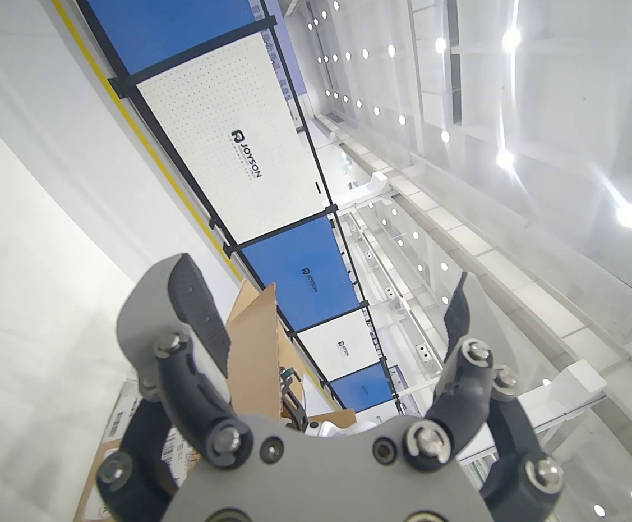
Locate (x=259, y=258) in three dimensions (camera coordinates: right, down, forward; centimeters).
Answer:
(-57.8, -2.7, 281.9)

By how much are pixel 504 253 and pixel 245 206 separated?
21.900 ft

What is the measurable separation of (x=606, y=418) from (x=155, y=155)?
7937 mm

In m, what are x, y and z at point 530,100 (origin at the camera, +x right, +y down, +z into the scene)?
(4.078, -3.065, 4.675)

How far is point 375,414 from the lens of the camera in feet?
16.729

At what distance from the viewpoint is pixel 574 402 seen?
4430 millimetres

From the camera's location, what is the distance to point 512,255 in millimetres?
6277

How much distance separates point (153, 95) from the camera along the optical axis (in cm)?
190.1

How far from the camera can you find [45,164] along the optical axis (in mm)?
1120

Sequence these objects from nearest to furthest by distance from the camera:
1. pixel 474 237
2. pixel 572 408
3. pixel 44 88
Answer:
pixel 44 88, pixel 572 408, pixel 474 237

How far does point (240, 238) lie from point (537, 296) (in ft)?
20.892

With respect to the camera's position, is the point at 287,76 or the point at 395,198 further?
the point at 395,198

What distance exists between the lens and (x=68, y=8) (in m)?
1.569

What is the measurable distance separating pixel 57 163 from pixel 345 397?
483.4cm

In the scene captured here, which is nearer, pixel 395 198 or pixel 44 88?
pixel 44 88

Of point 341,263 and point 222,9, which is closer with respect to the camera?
point 222,9

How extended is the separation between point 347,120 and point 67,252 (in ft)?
37.785

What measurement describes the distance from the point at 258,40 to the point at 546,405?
6.926m

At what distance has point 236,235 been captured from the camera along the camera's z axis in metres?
2.623

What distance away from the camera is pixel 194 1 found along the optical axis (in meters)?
1.651

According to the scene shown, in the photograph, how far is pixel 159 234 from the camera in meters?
1.748

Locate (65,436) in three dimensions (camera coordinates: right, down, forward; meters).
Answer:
(-0.291, 0.202, 0.298)

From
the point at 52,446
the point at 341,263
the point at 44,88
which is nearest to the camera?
the point at 52,446
